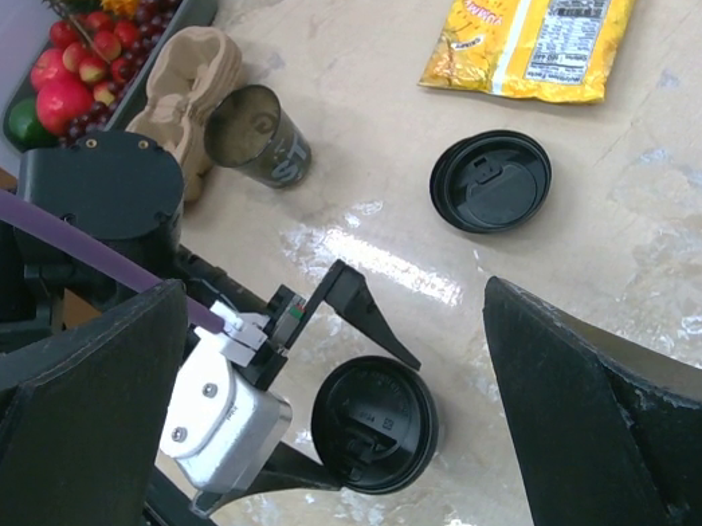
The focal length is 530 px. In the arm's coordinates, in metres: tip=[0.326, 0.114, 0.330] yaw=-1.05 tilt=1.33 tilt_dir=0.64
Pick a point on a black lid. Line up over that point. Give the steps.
Black lid: pixel (373, 426)
Going straight down, the gripper lands at: (511, 401)
Offset right in the picture ≈ -0.076 m
Offset up in the picture ≈ -0.021 m
Picture right, in the arm's axes = (cos(yaw), sin(yaw)) = (cos(-1.05), sin(-1.05)) = (0.498, -0.867)
Picture up, in the arm's axes = (-sin(yaw), cos(yaw)) = (0.867, 0.498)
Move = offset right × picture right + offset up × picture up = -0.076 × (0.498, -0.867) + (-0.021) × (0.867, 0.498) = (-0.056, 0.055) m
Goal = tip + move = (0.326, 0.114) + (-0.056, 0.055) = (0.270, 0.169) m
Length of the move = √((-0.056)² + 0.055²) = 0.078 m
Lined up before moving (within 0.02 m)? 0.078 ≥ 0.02, so no
